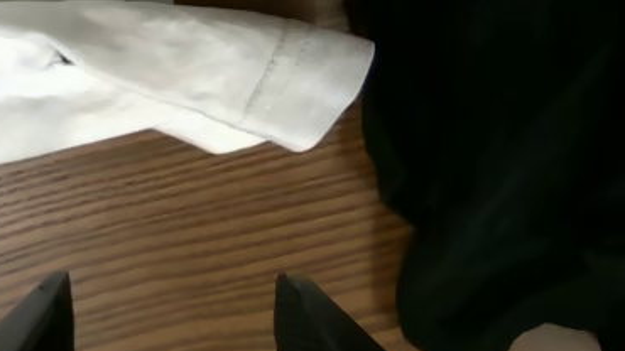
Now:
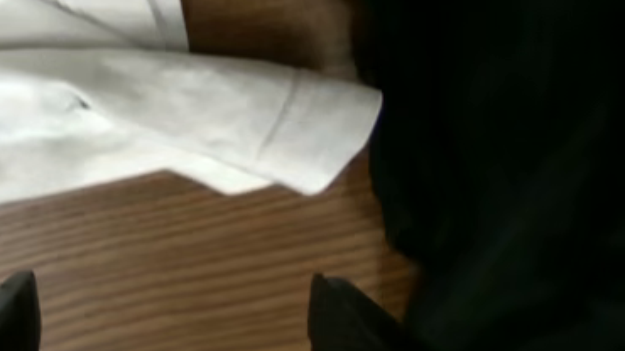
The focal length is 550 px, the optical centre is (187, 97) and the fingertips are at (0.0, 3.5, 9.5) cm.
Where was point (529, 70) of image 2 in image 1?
[527, 14]
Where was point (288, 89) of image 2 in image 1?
[276, 40]
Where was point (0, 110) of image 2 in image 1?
out of view
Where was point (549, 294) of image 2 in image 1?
[544, 250]
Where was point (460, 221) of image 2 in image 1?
[455, 178]
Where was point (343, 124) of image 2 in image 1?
[334, 76]
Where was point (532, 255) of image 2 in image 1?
[528, 212]
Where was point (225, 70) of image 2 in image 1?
[210, 19]
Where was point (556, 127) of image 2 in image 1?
[554, 76]
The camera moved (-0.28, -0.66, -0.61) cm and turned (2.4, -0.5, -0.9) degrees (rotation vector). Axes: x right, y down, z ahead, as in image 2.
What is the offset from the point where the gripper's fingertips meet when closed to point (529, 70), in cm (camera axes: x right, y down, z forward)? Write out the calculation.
Same point in image 1: (527, 14)
Lens distortion: small
Corrected for the turn = (527, 14) rotated by (-2.4, 0.5, 0.9) degrees = (533, 42)
Disparity in y = 42 - 70 = -28 px
Pixels from centre = 42 - 97 = -55 px
Depth = (focal length * move down - pixels from centre * move ahead) / disparity = (550 * (-0.66) - (-55) * (-0.61)) / (-28) = (-363 - 33.55) / (-28) = -396.55 / (-28) = 14.2 cm
Right of the camera = (x - centre x) * depth / focal length = (529 - 187) * 14.2 / 550 = 8.8 cm
Down from the camera = (y - centre y) * depth / focal length = (70 - 97) * 14.2 / 550 = -0.7 cm
From the fingertips = (right, down, depth) - fingertips = (8.8, -0.7, 14.2) - (0.0, 3.5, 9.5) = (8.8, -4.2, 4.7) cm
If I closed now, would that point be between the fingertips? no
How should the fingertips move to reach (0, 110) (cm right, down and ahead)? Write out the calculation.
Same point in image 1: out of view, so can't triangulate
Estimated depth ~ 15.8 cm
Right of the camera = (x - centre x) * depth / focal length = (0 - 187) * 15.8 / 550 = -5.4 cm
Down from the camera = (y - centre y) * depth / focal length = (110 - 97) * 15.8 / 550 = 0.4 cm
From the fingertips = (right, down, depth) - fingertips = (-5.4, 0.4, 15.8) - (0.0, 3.5, 9.5) = (-5.4, -3.1, 6.3) cm
If I closed now, would that point be between the fingertips? no
